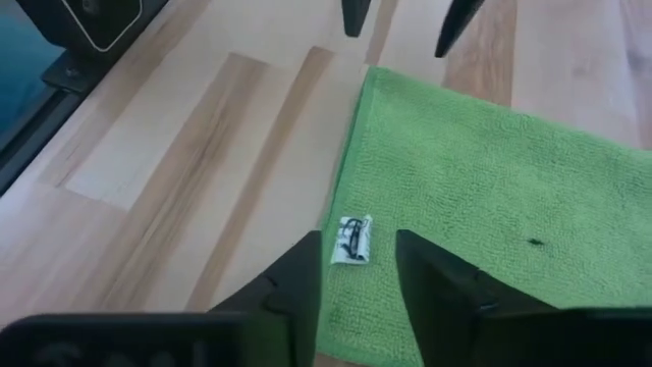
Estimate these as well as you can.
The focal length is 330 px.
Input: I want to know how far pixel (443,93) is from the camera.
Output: Maybe 21.3 centimeters.
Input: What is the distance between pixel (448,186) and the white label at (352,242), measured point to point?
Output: Around 6.5 centimeters.
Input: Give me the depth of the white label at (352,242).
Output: The depth is 16.0 centimeters.
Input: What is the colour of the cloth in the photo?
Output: The cloth is green.
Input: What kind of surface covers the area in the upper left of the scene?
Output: It is a light wooden surface with some darker brown strips.
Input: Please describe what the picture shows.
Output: The picture shows a green towel on a wooden surface, with a small white item bearing dark markings lying on it near the black fingers of a gripper.
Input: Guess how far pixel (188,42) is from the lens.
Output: About 20.6 centimeters from the camera.
